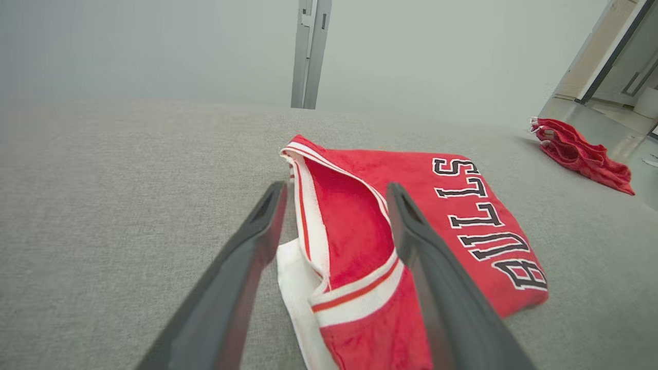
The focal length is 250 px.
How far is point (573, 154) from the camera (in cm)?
44.1
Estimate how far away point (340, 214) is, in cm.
20.9
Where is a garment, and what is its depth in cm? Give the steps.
Location: (581, 155)
Edge pixels: (574, 170), (590, 144)
Apparent size = √((590 - 574)² + (170 - 144)²) = 31 px
Physical size ≈ 5.1 cm
Depth = focal length · physical size / apparent size = 250 · 5.1 / 31 = 41.1 cm
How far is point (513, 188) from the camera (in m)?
0.34
